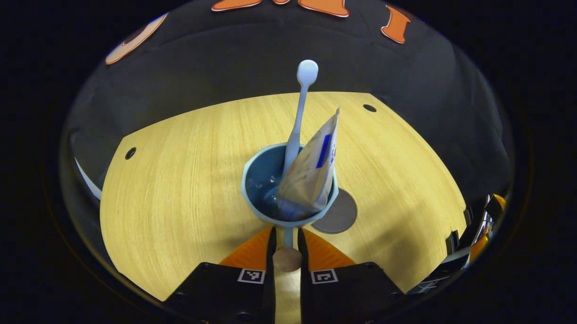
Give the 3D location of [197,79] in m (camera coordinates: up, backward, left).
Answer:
(0.229, -0.261, 0.217)

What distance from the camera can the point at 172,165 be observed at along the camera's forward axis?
23.5cm

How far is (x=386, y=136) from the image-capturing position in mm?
336

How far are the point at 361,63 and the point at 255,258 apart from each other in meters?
0.579

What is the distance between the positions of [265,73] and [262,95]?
81 millimetres

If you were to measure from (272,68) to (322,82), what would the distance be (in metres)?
0.170

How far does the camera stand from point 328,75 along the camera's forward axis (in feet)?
1.247

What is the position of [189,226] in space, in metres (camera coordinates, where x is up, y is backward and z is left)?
(-0.110, -0.171, 0.150)

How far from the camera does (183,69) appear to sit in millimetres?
217

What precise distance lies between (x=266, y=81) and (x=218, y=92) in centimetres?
13.1

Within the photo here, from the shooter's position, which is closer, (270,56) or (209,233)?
(209,233)

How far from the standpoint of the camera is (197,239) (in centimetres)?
16.1

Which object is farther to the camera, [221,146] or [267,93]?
[267,93]

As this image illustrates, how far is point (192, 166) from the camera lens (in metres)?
0.237

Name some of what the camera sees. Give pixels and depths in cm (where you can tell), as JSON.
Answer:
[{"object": "cup", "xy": [256, 181]}, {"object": "wooden worktop", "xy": [174, 181], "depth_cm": 21.5}, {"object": "toothpaste", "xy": [310, 171]}, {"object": "dark round coaster", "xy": [341, 218]}, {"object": "toothbrush", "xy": [301, 110]}]

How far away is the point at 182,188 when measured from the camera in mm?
209

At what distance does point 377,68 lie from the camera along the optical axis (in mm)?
381

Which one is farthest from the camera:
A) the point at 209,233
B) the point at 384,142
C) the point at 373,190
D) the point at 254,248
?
the point at 384,142
